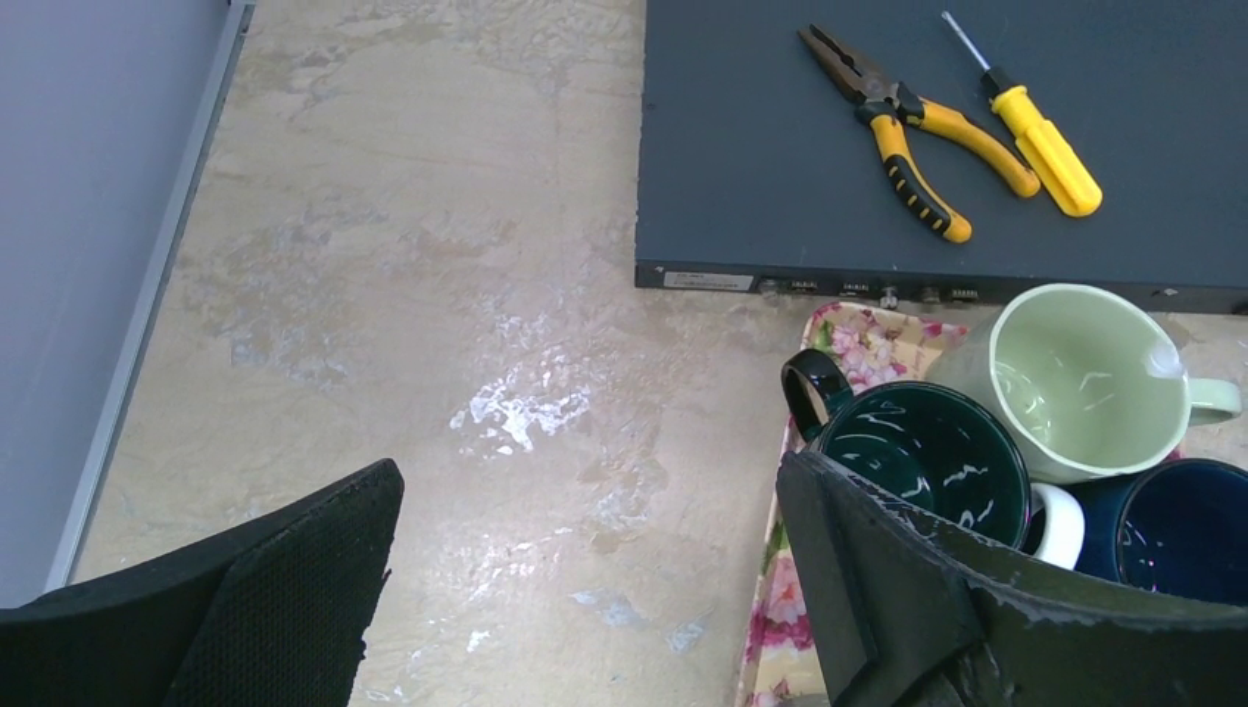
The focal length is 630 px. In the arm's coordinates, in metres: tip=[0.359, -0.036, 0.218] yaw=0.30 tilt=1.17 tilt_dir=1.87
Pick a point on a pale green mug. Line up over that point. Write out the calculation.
Pale green mug: at (1082, 383)
Spot straight below the gripper: (614, 533)
Offset right in the picture ≈ 0.236 m
Offset up in the picture ≈ 0.067 m
Picture right, in the arm's axes = (cos(yaw), sin(yaw)) = (cos(0.30), sin(0.30)) = (0.955, 0.296)
Picture up, in the arm's axes = (-sin(yaw), cos(yaw)) = (-0.296, 0.955)
Move = offset right · picture right + offset up · picture up = 0.236 · (0.955, 0.296) + 0.067 · (-0.296, 0.955) = (0.206, 0.134) m
Goal = tip + move = (0.359, -0.036) + (0.206, 0.134) = (0.565, 0.098) m
Distance to move = √(0.206² + 0.134²) = 0.246 m
Lined up already (within 0.02 m)? 0.246 ≥ 0.02, so no
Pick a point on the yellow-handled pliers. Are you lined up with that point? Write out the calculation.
Yellow-handled pliers: at (898, 125)
Spot straight below the gripper: (614, 533)
Offset right in the picture ≈ 0.158 m
Offset up in the picture ≈ 0.214 m
Picture right, in the arm's axes = (cos(yaw), sin(yaw)) = (cos(0.30), sin(0.30)) = (0.955, 0.296)
Picture up, in the arm's axes = (-sin(yaw), cos(yaw)) = (-0.296, 0.955)
Move = offset right · picture right + offset up · picture up = 0.158 · (0.955, 0.296) + 0.214 · (-0.296, 0.955) = (0.088, 0.251) m
Goal = tip + move = (0.359, -0.036) + (0.088, 0.251) = (0.447, 0.215) m
Distance to move = √(0.088² + 0.251²) = 0.266 m
Lined up (within 0.02 m)? 0.266 ≥ 0.02, so no
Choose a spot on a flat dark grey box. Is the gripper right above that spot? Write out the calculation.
Flat dark grey box: at (736, 148)
Spot straight below the gripper: (614, 533)
Offset right in the picture ≈ 0.069 m
Offset up in the picture ≈ 0.208 m
Picture right, in the arm's axes = (cos(yaw), sin(yaw)) = (cos(0.30), sin(0.30)) = (0.955, 0.296)
Picture up, in the arm's axes = (-sin(yaw), cos(yaw)) = (-0.296, 0.955)
Move = offset right · picture right + offset up · picture up = 0.069 · (0.955, 0.296) + 0.208 · (-0.296, 0.955) = (0.004, 0.219) m
Goal = tip + move = (0.359, -0.036) + (0.004, 0.219) = (0.363, 0.183) m
Distance to move = √(0.004² + 0.219²) = 0.219 m
Lined up (within 0.02 m)? 0.219 ≥ 0.02, so no
